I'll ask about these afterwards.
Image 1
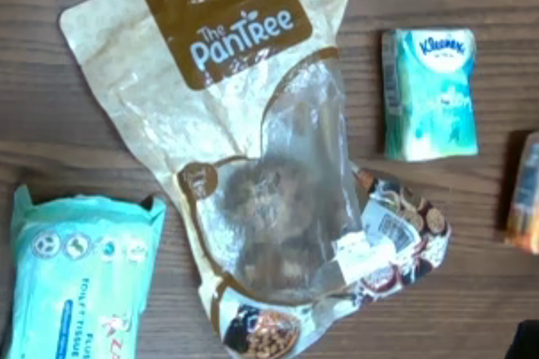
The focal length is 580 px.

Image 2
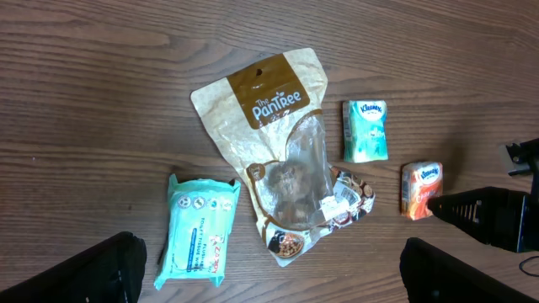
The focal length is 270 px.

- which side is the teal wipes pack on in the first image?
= left
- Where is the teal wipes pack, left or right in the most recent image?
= right
